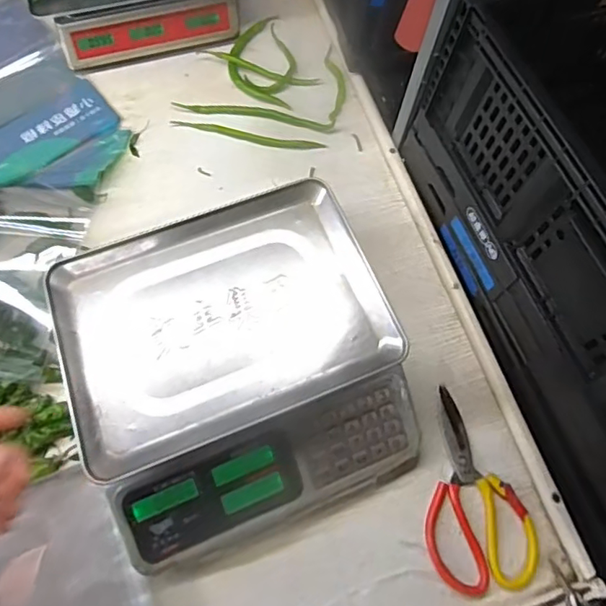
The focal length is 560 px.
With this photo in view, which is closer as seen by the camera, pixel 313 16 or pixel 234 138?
pixel 234 138

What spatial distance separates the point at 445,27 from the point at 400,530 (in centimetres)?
56.5

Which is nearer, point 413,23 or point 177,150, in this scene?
point 413,23

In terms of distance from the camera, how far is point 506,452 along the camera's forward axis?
2.382 ft

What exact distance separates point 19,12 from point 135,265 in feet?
2.071

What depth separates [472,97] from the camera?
0.628 metres

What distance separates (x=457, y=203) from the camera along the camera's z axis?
726 millimetres

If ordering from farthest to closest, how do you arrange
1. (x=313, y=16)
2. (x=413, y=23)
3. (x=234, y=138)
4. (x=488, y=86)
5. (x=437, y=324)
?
(x=313, y=16), (x=234, y=138), (x=437, y=324), (x=413, y=23), (x=488, y=86)

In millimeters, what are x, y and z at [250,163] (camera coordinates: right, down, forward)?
(-81, -216, 836)

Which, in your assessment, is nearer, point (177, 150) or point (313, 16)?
point (177, 150)

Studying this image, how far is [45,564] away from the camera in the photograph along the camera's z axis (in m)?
0.656

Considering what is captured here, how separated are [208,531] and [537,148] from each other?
52.0cm

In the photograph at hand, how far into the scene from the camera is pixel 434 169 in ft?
2.486

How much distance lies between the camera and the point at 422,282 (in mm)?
782

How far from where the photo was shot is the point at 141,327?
609mm

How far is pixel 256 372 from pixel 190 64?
56.8cm

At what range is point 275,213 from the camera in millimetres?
659

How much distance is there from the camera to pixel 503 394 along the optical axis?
2.381ft

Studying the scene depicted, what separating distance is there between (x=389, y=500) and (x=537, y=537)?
0.166 metres

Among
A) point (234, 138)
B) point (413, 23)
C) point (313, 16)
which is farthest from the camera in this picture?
point (313, 16)

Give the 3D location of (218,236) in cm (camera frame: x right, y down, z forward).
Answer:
(-10.0, -8.0, 65.0)

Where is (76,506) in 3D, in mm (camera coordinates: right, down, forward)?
(-257, 223, 672)

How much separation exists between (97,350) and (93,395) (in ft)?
0.150
